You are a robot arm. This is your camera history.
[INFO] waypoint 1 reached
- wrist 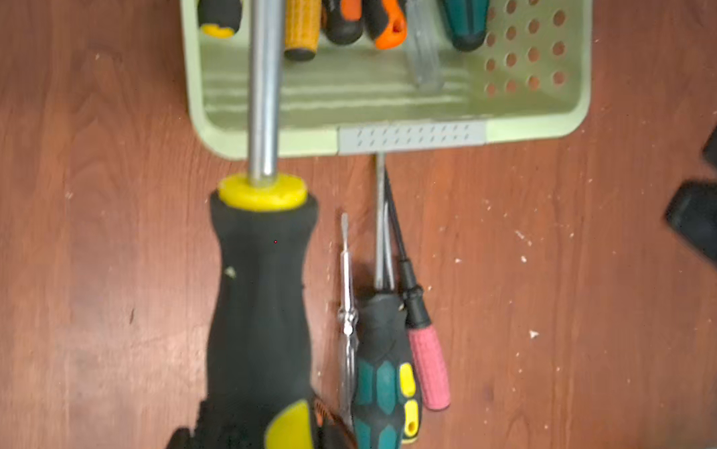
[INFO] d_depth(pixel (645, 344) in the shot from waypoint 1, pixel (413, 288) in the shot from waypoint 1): 5.1 in.
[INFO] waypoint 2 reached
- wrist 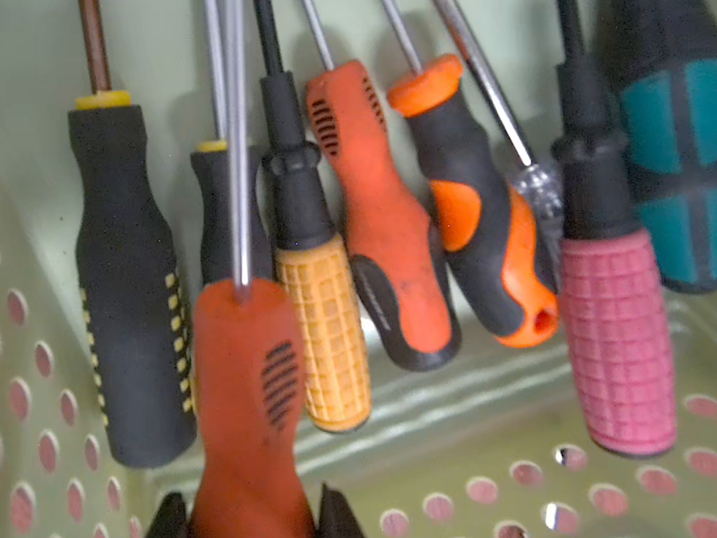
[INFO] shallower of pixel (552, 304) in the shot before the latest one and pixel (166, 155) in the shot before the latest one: Pixel (166, 155) in the shot before the latest one.
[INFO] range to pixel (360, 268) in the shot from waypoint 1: 12.3 in.
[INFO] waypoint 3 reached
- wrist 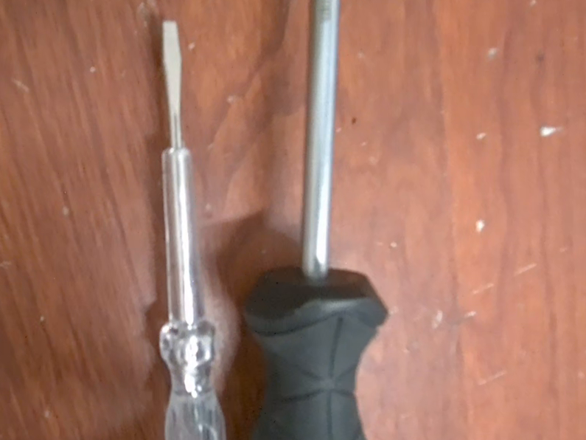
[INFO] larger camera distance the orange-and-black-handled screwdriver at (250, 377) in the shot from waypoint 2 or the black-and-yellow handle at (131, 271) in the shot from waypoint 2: The black-and-yellow handle.
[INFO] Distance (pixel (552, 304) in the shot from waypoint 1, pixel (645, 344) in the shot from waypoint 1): 4.3 in.
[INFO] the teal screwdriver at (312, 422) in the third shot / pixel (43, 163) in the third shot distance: 3.0 in.
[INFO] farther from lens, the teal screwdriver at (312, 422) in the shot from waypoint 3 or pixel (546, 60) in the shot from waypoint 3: Pixel (546, 60) in the shot from waypoint 3.
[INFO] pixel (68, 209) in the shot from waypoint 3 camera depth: 3.8 in.
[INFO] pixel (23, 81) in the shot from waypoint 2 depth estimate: 4.4 in.
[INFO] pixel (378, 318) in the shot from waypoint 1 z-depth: 11.5 in.
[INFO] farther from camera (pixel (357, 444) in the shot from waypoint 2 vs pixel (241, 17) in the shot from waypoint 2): Pixel (357, 444) in the shot from waypoint 2.
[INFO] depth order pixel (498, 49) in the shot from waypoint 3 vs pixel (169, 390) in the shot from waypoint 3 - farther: Pixel (498, 49) in the shot from waypoint 3.
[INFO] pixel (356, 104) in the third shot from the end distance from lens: 11.5 in.
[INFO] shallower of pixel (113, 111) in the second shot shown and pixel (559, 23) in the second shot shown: Pixel (113, 111) in the second shot shown.
